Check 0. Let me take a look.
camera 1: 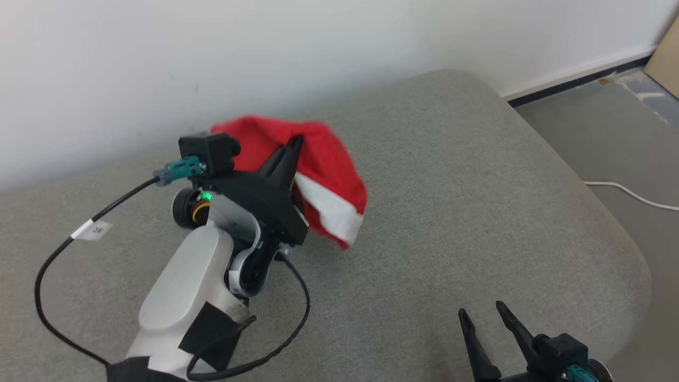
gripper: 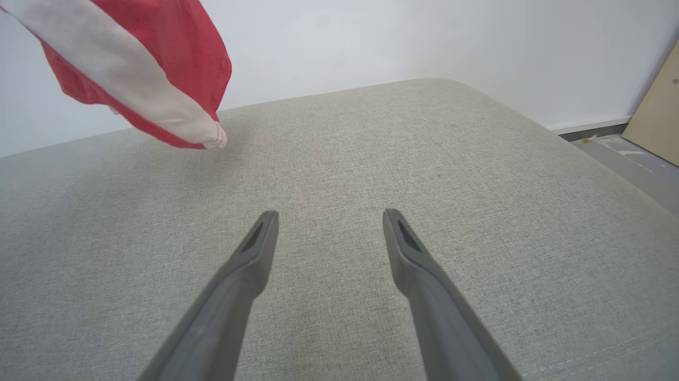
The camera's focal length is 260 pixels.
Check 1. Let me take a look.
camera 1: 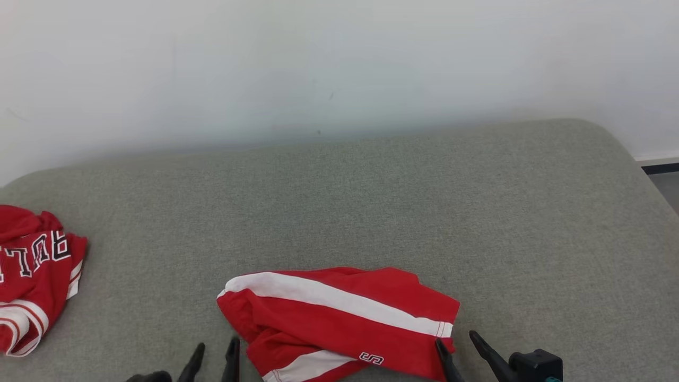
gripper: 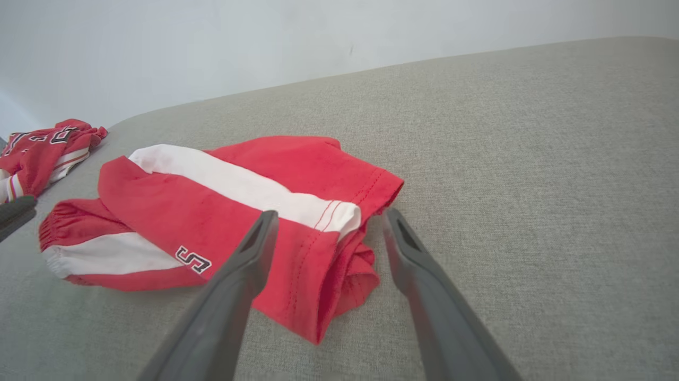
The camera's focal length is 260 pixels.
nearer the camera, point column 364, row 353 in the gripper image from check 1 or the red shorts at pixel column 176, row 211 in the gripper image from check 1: point column 364, row 353 in the gripper image from check 1
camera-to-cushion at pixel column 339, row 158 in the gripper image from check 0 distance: 11.0 inches
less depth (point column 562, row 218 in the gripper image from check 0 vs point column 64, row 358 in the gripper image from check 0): point column 64, row 358 in the gripper image from check 0
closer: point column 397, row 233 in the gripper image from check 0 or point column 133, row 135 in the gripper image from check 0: point column 397, row 233 in the gripper image from check 0
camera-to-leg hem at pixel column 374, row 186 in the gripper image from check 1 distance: 6.3 inches
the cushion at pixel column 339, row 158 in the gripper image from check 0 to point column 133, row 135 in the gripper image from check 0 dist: 13.4 inches
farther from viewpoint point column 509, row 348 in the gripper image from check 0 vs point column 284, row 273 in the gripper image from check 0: point column 284, row 273 in the gripper image from check 0
